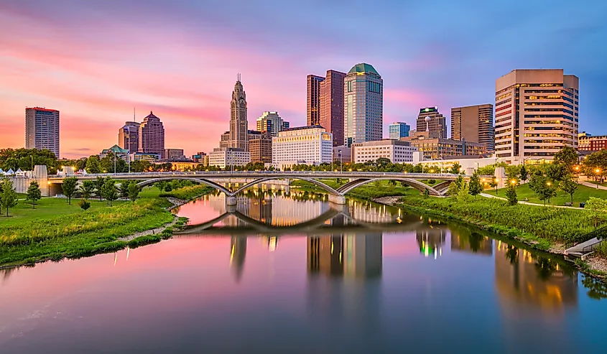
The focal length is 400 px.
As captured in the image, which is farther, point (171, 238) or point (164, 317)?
point (171, 238)

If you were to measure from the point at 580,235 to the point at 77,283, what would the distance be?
114ft

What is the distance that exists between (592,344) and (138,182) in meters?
61.2

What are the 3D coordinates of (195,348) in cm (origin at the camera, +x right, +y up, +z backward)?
(-437, -696, -1603)

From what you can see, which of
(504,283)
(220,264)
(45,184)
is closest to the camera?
(504,283)

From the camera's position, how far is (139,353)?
15.5 meters

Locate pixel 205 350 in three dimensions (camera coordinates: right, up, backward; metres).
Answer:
(-3.94, -6.98, -15.93)

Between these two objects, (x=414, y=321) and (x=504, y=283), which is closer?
(x=414, y=321)

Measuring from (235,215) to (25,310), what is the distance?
128 ft

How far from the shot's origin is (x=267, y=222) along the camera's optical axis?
51625 mm

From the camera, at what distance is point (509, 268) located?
28234mm

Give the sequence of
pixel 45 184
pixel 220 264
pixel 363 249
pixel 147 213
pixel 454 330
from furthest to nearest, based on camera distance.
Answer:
pixel 45 184 → pixel 147 213 → pixel 363 249 → pixel 220 264 → pixel 454 330

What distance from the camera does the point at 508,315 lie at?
65.0ft

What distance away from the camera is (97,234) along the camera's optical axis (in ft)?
111

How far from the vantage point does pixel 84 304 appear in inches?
810

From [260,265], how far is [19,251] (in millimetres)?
16518

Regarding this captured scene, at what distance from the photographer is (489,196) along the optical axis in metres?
59.0

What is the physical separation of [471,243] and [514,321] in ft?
62.5

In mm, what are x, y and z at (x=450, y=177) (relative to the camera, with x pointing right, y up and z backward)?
(26445, 0, -71312)

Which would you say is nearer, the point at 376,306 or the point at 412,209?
the point at 376,306

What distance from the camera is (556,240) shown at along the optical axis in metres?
32.2

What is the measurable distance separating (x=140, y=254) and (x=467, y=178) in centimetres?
5930

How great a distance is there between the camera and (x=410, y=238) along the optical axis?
4078 cm
